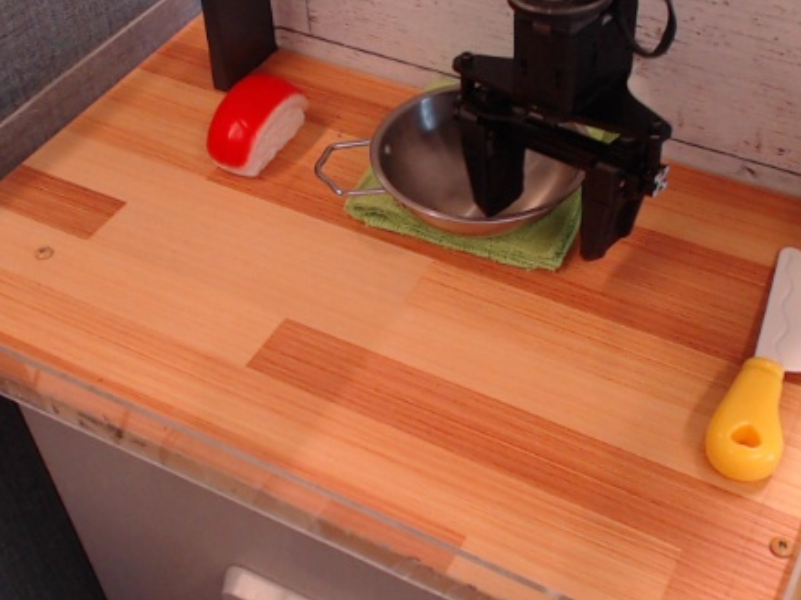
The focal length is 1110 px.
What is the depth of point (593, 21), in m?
0.42
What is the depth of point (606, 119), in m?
0.43
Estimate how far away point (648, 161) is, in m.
0.43
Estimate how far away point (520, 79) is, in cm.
43.9
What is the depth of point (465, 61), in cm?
46.6
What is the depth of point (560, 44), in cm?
41.7
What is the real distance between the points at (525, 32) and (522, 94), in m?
0.03
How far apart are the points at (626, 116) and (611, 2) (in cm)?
4.3
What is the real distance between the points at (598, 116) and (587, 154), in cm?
2.0
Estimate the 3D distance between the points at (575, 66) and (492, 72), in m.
0.05
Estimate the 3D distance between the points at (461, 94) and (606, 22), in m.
0.08
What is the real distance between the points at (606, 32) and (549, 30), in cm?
2.7
